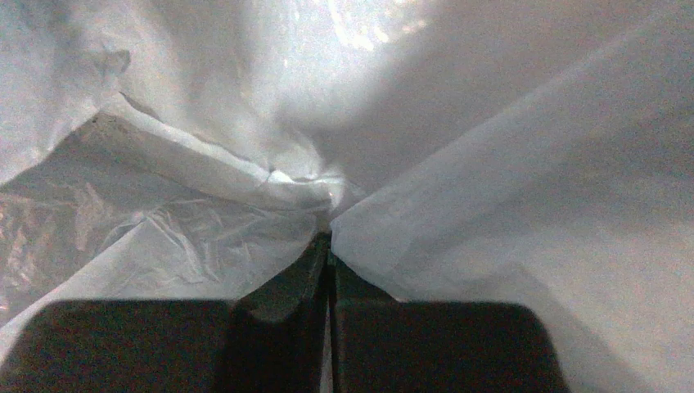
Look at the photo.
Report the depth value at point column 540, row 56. about 4.4 inches
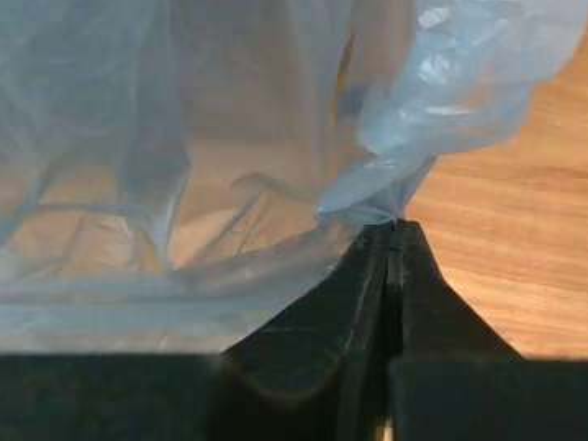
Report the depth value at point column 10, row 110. about 6.6 inches
